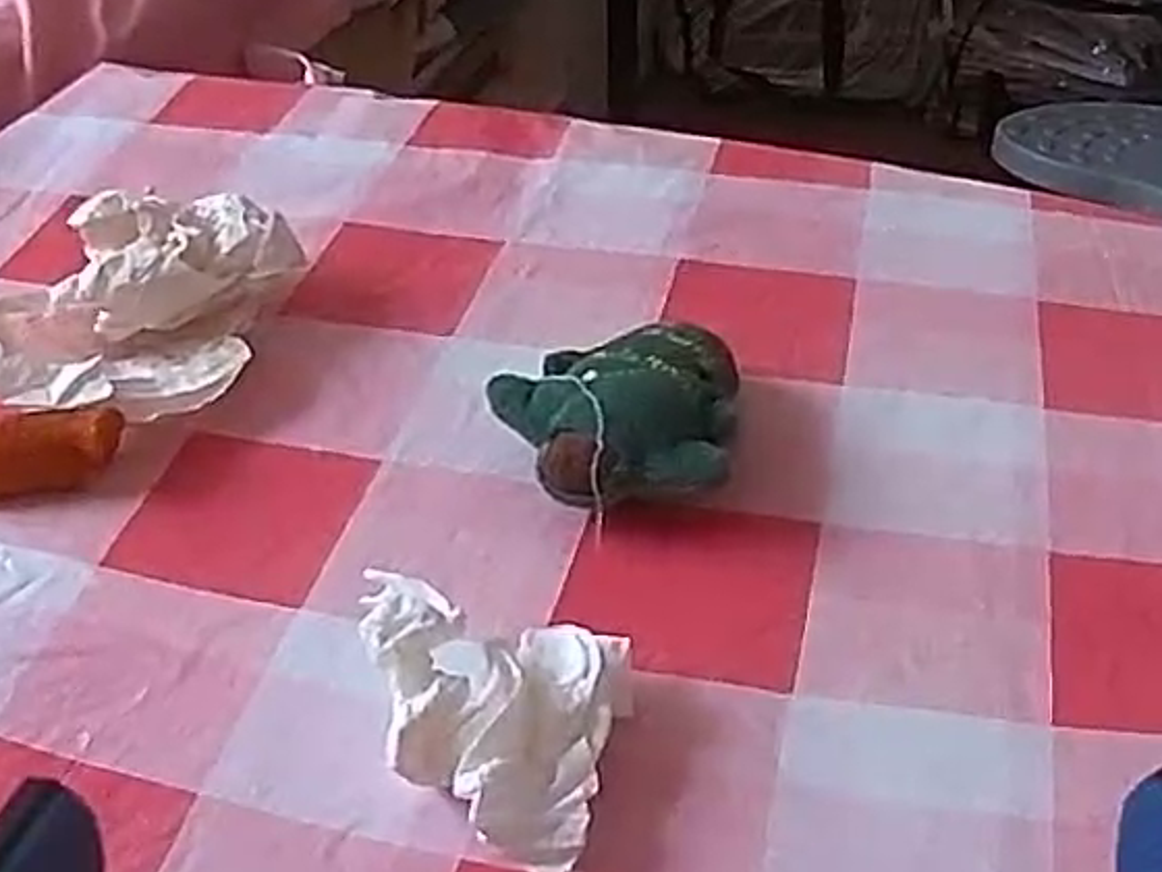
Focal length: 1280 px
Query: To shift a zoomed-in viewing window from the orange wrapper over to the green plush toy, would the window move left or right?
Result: Right
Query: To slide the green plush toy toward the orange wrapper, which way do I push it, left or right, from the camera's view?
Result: Left
